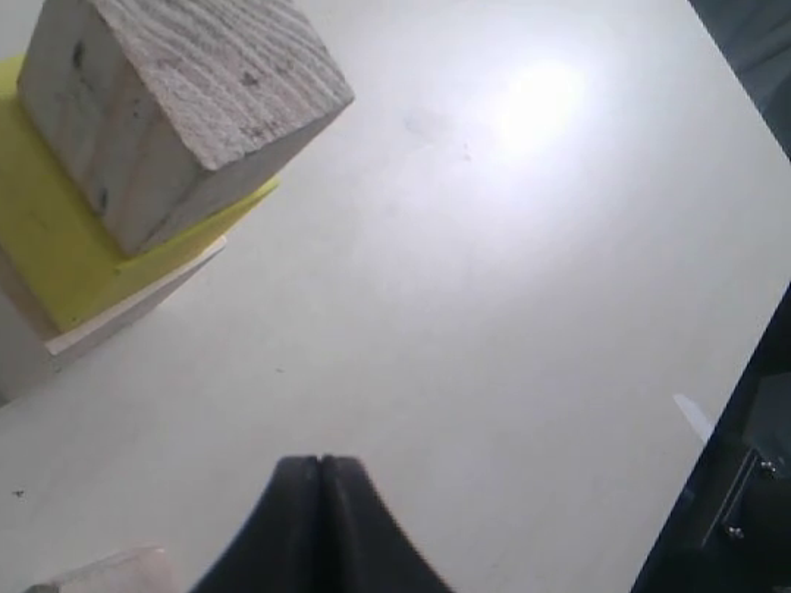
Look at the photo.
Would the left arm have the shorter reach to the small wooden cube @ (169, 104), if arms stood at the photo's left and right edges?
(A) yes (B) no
(A)
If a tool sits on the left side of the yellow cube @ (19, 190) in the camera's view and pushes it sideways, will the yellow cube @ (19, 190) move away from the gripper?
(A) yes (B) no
(B)
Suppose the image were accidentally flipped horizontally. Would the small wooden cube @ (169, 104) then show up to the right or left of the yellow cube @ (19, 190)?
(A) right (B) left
(B)
